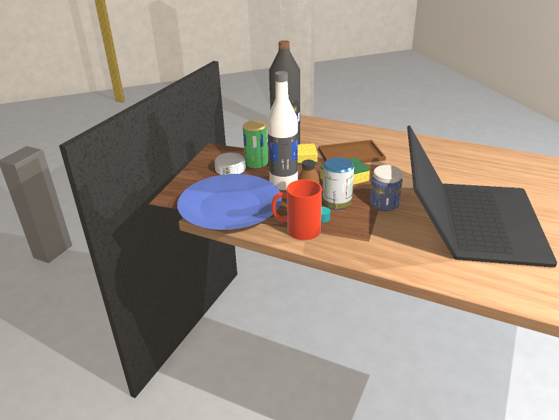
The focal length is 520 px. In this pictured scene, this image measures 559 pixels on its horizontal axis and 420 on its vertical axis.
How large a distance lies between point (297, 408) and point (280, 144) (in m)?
0.976

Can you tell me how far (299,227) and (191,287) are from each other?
974 millimetres

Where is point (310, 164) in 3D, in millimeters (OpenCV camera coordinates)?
(73, -107, 1209)

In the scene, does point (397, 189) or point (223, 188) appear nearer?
point (397, 189)

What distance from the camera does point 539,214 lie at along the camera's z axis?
124.0 centimetres

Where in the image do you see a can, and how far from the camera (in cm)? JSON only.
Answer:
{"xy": [337, 182], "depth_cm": 123.2}

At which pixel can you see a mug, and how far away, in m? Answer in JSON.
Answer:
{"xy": [302, 209], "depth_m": 1.129}

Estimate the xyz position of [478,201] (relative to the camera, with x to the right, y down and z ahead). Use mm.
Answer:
(490, -21, 1270)

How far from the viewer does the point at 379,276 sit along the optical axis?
3.500 ft

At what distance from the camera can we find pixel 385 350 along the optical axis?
6.485ft

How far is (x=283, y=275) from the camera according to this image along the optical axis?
2353mm

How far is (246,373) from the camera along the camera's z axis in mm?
1900

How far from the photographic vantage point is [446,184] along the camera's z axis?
134.1 centimetres

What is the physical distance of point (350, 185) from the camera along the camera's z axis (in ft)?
4.104

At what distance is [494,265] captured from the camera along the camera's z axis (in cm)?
108.5

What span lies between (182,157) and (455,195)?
2.990ft

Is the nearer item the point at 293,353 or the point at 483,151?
the point at 483,151

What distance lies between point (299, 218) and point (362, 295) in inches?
46.60

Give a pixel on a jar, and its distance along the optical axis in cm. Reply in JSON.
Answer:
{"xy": [386, 187], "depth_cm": 122.3}
